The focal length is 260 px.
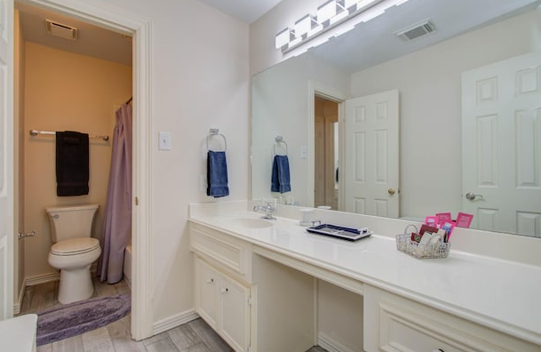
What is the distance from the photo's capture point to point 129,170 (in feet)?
8.09

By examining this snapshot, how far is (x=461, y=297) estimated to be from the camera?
700 millimetres

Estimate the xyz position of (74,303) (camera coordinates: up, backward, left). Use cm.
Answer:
(-103, -211, 158)

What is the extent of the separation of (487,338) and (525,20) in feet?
3.64

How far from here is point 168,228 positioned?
70.2 inches

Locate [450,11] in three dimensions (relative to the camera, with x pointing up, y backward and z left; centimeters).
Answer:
(72, -115, -79)

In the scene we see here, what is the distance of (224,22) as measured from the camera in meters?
2.05

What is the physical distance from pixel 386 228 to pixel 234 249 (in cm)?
79

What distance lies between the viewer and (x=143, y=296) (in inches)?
66.2

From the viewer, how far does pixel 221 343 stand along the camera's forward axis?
64.5 inches

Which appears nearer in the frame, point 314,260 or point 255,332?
point 314,260

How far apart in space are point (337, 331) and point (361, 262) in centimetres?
84

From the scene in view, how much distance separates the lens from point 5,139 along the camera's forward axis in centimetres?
113

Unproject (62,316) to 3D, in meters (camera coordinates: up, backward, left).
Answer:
(-1.03, -1.91, 1.52)

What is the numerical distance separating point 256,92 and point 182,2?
2.61 feet

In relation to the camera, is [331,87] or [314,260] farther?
[331,87]

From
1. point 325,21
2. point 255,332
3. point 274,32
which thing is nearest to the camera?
point 255,332

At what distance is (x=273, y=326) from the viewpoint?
1389mm

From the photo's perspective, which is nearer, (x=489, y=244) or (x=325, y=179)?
(x=489, y=244)

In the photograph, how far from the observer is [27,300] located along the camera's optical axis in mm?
2158

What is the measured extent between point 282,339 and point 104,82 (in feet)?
9.88

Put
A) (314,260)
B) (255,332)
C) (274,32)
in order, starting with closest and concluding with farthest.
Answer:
1. (314,260)
2. (255,332)
3. (274,32)

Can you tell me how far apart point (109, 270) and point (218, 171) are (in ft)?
5.22
